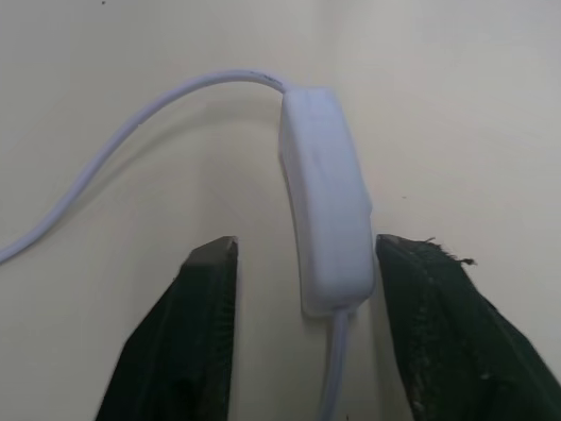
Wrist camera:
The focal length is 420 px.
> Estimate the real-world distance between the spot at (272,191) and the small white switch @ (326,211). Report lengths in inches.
Straight line: 1.5in.
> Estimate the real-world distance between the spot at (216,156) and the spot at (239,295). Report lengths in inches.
Straight line: 1.8in.
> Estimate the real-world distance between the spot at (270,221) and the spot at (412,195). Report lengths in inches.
Straight line: 1.6in.
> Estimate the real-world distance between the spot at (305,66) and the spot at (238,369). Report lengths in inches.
Straight line: 4.0in.
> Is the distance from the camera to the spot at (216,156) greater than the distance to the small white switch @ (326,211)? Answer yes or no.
Yes.
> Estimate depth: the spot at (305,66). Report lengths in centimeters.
It's roughly 14.6cm from the lens.
